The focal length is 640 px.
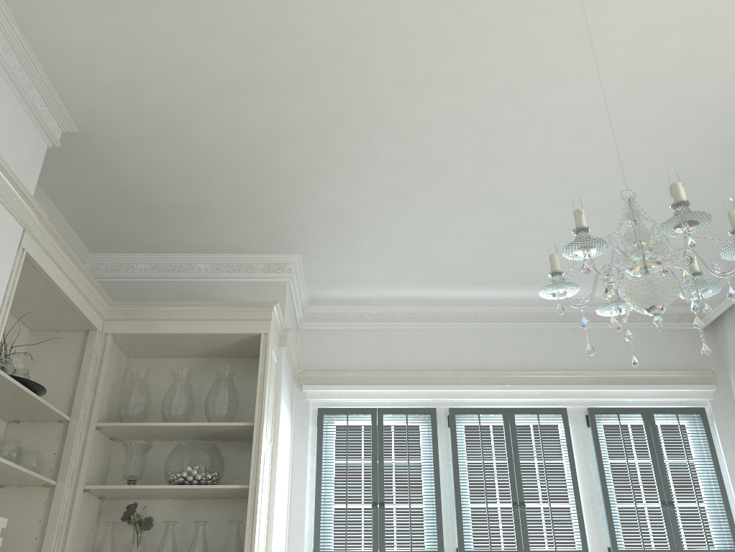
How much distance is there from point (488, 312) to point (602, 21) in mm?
2739

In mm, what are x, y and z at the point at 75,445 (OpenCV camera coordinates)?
(-1521, 881, 3326)

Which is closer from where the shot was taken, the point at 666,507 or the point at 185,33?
the point at 185,33

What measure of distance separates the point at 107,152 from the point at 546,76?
2.23 m

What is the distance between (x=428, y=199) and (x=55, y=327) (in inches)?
87.9

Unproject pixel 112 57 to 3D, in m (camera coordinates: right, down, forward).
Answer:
(-1.10, -0.95, 2.76)

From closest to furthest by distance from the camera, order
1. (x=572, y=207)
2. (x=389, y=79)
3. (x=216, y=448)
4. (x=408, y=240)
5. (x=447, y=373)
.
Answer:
(x=389, y=79) < (x=216, y=448) < (x=572, y=207) < (x=408, y=240) < (x=447, y=373)

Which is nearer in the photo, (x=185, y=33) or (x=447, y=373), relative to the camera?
(x=185, y=33)

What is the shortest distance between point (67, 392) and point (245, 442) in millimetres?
1015

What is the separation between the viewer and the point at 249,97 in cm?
298

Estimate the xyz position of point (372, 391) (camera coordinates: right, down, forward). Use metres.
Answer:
(0.04, 0.85, 4.72)

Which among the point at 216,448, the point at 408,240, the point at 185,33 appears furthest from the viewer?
the point at 408,240

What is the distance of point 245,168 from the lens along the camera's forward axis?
11.3 feet

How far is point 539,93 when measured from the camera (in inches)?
117

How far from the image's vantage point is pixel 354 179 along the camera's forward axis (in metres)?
3.55

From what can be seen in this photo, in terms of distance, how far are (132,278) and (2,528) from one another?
5.48ft

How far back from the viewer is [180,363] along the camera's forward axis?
13.0ft

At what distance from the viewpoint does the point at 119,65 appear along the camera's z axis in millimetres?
2807

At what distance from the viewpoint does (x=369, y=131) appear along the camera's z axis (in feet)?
10.5

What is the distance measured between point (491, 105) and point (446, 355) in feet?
7.62

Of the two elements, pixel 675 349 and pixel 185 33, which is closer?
pixel 185 33

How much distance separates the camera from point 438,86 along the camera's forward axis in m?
2.93

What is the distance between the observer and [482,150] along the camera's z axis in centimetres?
333
